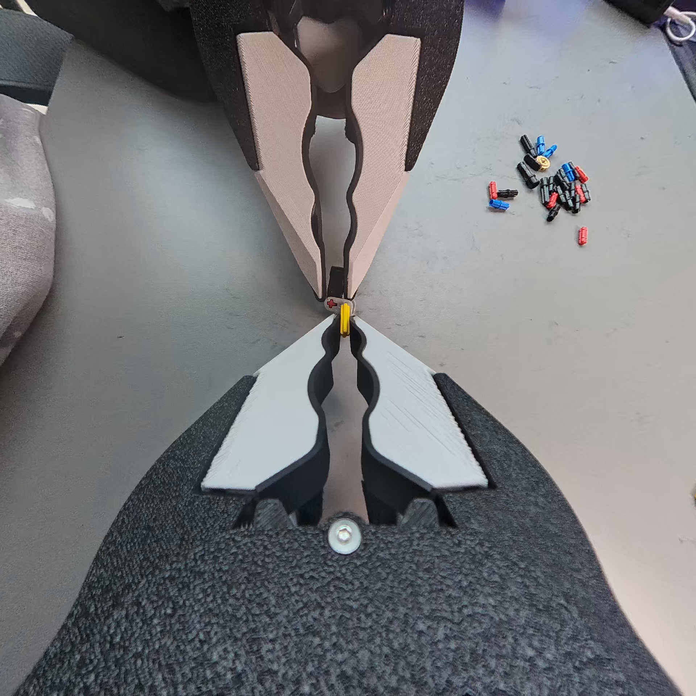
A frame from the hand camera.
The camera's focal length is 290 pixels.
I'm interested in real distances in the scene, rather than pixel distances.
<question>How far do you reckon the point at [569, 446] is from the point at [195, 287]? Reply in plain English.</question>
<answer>A string stretched from the point at [569, 446] to the point at [195, 287] would measure 243mm.</answer>
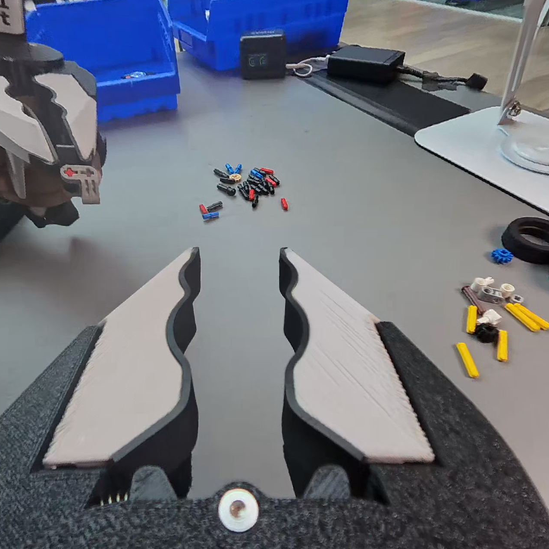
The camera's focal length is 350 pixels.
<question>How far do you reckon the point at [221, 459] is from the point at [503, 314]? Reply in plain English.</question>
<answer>A string stretched from the point at [221, 459] to the point at [503, 314] would measure 214mm.</answer>
